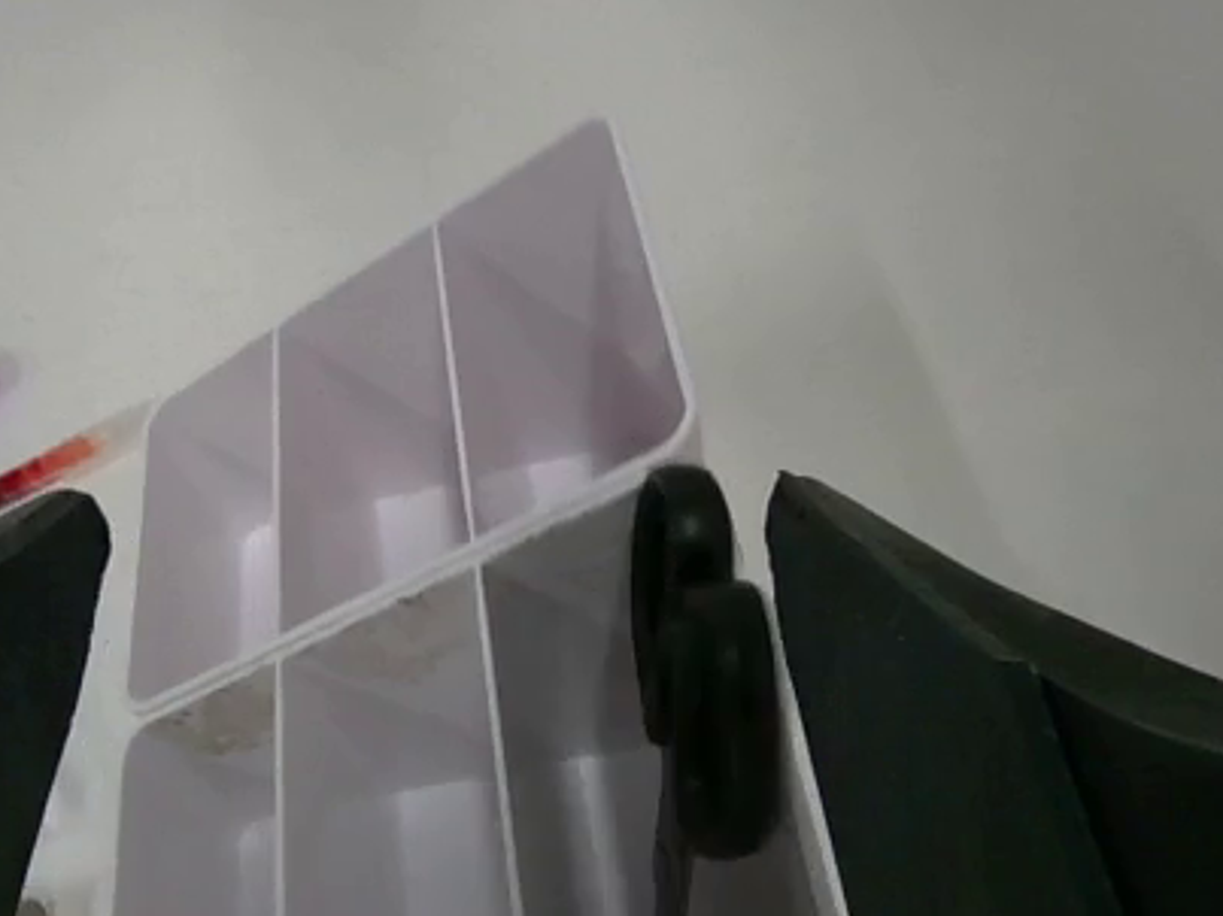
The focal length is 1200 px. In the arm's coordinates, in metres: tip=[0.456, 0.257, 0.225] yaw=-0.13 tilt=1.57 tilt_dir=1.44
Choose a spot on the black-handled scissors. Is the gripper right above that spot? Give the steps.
Black-handled scissors: pixel (702, 644)
Going straight down, the gripper lands at: (541, 791)
Gap right in the picture ≈ 0.031 m
Gap up in the picture ≈ 0.001 m
Picture right, in the arm's axes = (cos(yaw), sin(yaw)) = (cos(-0.13), sin(-0.13)) = (0.992, -0.130)
Picture up, in the arm's axes = (-sin(yaw), cos(yaw)) = (0.130, 0.992)
Move = gap right × picture right + gap up × picture up = 0.031 × (0.992, -0.130) + 0.001 × (0.130, 0.992) = (0.031, -0.003) m
New position = tip + move = (0.456, 0.257) + (0.031, -0.003) = (0.487, 0.254) m
Length of the move = √(0.031² + (-0.003)²) = 0.031 m
Lined up (within 0.02 m)? 0.031 ≥ 0.02, so no
